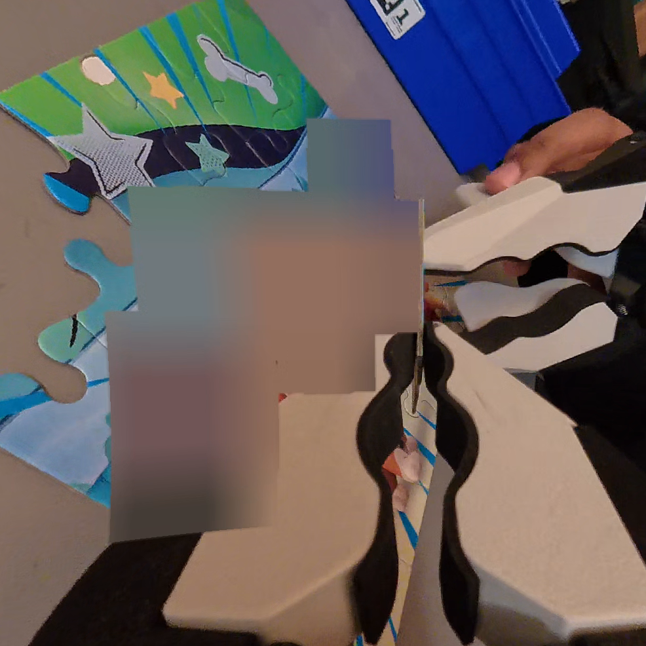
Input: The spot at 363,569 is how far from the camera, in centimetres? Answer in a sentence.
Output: Along the camera's viewing axis, the spot at 363,569 is 6.8 cm out.
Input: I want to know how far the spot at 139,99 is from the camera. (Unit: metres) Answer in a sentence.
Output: The distance between the lens and the spot at 139,99 is 0.245 m.
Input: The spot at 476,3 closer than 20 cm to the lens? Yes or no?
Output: No
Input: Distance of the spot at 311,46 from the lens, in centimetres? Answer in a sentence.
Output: The distance between the lens and the spot at 311,46 is 35.8 cm.
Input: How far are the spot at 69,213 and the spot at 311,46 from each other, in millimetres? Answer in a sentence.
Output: The actual distance between the spot at 69,213 and the spot at 311,46 is close to 220 mm.
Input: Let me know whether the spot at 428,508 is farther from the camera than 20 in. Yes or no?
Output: No
